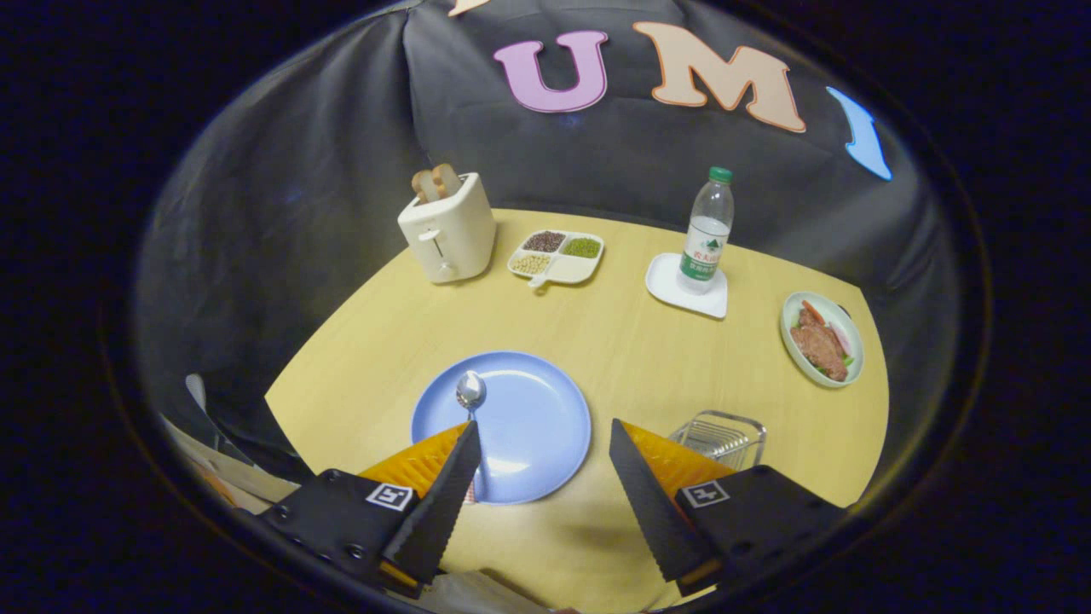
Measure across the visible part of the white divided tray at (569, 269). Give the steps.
Actual size ≈ 17.0 cm
Opposite edges: (510, 258), (601, 258)
Apparent size = 601 - 510 = 91 px
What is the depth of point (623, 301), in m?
0.423
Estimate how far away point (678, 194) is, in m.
0.537
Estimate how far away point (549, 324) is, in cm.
40.6
